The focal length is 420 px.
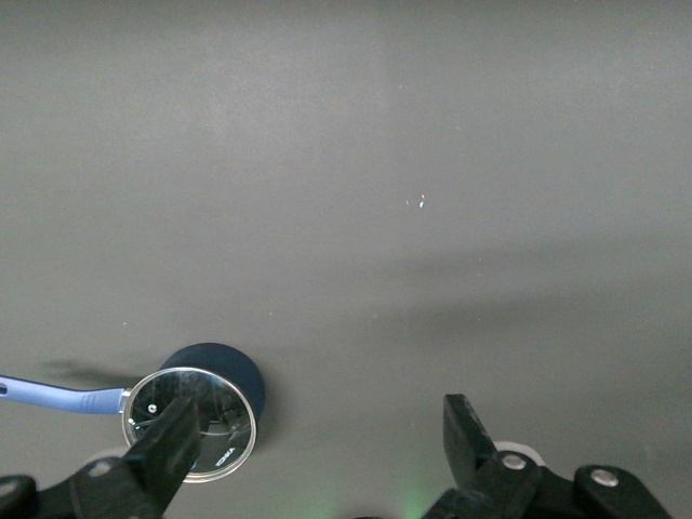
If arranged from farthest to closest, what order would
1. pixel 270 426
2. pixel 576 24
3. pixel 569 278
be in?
pixel 270 426 > pixel 569 278 > pixel 576 24

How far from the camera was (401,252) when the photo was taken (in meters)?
0.57

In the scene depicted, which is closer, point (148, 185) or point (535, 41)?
point (535, 41)

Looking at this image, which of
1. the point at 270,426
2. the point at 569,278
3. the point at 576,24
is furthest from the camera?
the point at 270,426

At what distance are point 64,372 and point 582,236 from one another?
76.1cm

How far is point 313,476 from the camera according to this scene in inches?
25.83

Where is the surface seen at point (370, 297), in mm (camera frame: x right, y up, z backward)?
(29, -47, -582)

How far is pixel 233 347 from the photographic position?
0.60 meters

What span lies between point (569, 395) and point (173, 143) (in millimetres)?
657

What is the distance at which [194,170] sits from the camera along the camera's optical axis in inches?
21.23

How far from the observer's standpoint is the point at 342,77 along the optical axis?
51.0cm

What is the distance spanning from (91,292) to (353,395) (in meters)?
0.40

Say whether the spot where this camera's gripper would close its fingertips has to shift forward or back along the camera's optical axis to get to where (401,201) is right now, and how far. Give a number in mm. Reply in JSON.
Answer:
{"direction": "forward", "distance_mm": 385}

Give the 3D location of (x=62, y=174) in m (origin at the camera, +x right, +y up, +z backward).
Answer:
(-0.374, 0.117, -0.541)

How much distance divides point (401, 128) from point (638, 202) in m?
0.33

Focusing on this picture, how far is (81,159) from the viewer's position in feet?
1.76

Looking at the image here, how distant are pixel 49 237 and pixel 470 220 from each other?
567 millimetres

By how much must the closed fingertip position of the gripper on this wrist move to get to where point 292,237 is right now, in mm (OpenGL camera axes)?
(-66, 98, -397)

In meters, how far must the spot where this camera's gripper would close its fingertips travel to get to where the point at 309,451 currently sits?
0.53

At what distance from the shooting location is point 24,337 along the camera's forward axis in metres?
0.60

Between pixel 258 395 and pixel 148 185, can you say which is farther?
pixel 258 395

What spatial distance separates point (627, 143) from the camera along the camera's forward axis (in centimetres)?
52.8

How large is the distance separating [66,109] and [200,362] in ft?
1.19

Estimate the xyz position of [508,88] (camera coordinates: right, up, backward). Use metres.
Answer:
(0.196, 0.217, -0.512)

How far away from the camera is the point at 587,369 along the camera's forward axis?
0.61 m

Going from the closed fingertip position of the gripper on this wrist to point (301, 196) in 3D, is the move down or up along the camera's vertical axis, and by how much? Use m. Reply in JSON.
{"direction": "up", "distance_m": 0.151}

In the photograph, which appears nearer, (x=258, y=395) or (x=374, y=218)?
(x=374, y=218)
